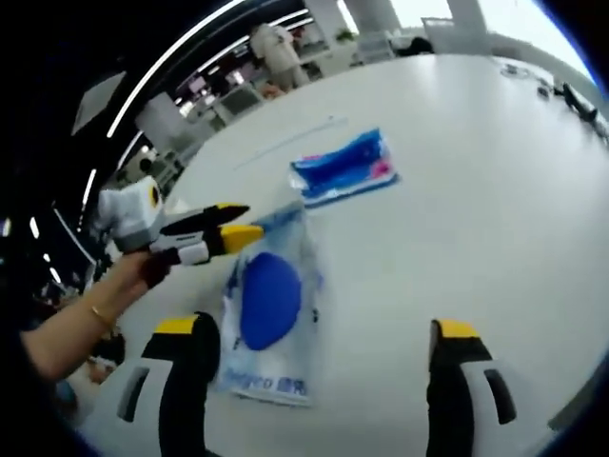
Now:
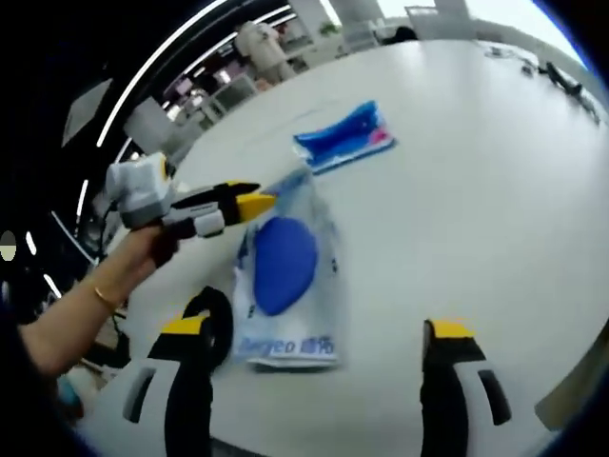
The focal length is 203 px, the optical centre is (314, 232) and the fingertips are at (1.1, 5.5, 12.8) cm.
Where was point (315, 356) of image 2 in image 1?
[290, 396]
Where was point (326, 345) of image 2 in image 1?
[300, 387]
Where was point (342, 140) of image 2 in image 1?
[341, 170]
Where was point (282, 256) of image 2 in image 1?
[267, 296]
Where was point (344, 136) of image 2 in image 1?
[345, 165]
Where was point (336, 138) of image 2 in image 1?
[335, 167]
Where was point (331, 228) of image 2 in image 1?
[316, 277]
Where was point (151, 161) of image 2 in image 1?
[140, 187]
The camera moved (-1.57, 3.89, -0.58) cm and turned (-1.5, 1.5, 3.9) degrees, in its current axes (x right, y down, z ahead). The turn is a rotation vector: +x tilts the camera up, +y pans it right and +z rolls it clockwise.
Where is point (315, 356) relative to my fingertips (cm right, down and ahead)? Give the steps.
Same point in image 1: (290, 396)
Lens distortion: too large to triangulate
Depth by eye ≈ 13.6 cm
Right of the camera ≈ 0.1 cm
Down from the camera ≈ 9.6 cm
From the fingertips = (right, down, depth) - fingertips = (0.1, 9.6, 13.6) - (1.1, 5.5, 12.8) = (-1.0, 4.1, 0.8) cm
Would closing now pinch that exact spot? no
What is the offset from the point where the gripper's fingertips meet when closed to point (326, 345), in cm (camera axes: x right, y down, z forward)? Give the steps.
Same point in image 1: (300, 387)
Lens distortion: too large to triangulate
Depth by eye ≈ 13.9 cm
Right of the camera ≈ 1.0 cm
Down from the camera ≈ 8.7 cm
From the fingertips = (right, down, depth) - fingertips = (1.0, 8.7, 13.9) - (1.1, 5.5, 12.8) = (-0.1, 3.2, 1.1) cm
Would closing now pinch that exact spot? no
